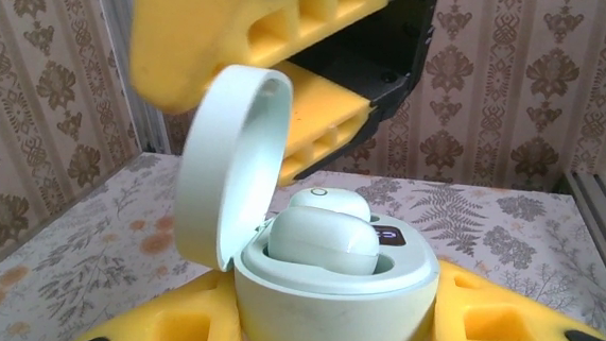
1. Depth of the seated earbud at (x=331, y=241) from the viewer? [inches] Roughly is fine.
3
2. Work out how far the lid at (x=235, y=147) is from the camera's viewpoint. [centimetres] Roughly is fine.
6
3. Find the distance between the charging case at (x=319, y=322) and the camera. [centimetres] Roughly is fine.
6
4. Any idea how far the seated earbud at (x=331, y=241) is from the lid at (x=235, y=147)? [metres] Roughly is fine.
0.02
